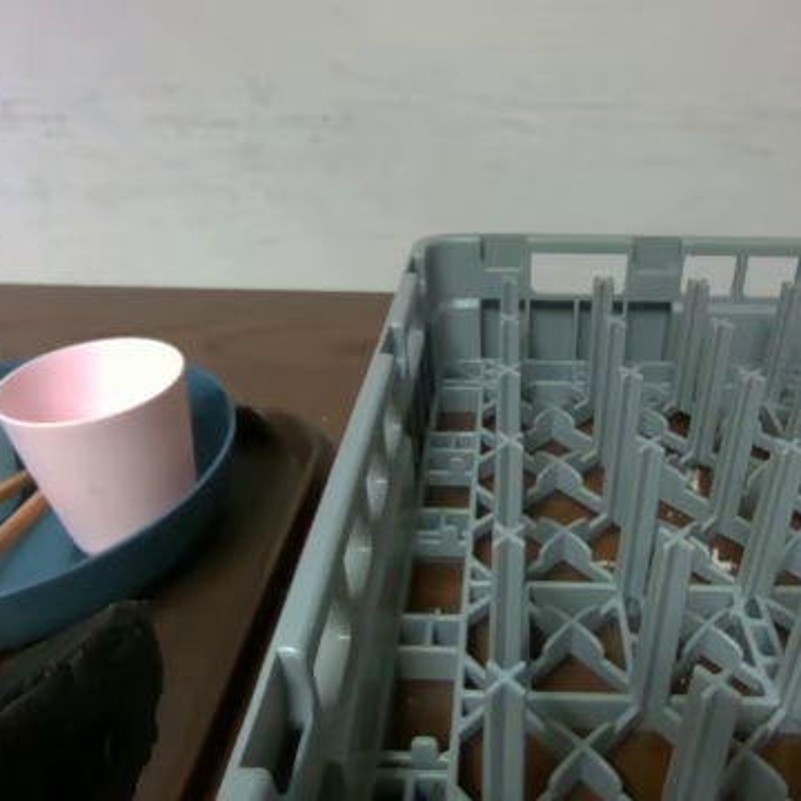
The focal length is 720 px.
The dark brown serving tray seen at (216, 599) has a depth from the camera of 313 millimetres.
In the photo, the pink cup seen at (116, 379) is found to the left of the gripper.
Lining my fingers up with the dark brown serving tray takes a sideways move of 122 millimetres to the left.
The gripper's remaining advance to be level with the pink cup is 234 millimetres.
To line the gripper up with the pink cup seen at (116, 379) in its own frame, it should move 177 millimetres to the left and 60 millimetres down.
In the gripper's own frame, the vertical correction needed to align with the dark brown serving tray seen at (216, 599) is 139 millimetres down.
